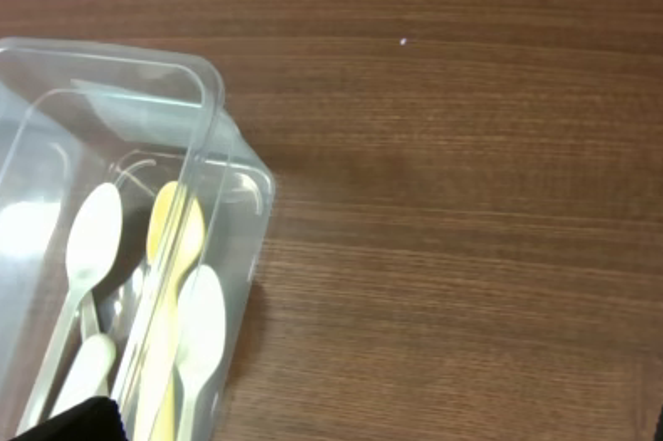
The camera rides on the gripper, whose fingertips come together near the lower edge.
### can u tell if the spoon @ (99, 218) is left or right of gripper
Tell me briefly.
My answer: left.

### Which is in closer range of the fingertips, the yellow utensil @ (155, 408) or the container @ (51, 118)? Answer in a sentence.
It's the yellow utensil.

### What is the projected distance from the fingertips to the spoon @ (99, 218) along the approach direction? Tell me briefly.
Around 8.1 inches to go.

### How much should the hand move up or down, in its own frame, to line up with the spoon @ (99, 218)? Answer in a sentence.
The gripper should go 2.0 inches down.

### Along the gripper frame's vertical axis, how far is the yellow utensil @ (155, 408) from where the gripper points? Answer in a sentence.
Move the gripper 5.1 inches down.

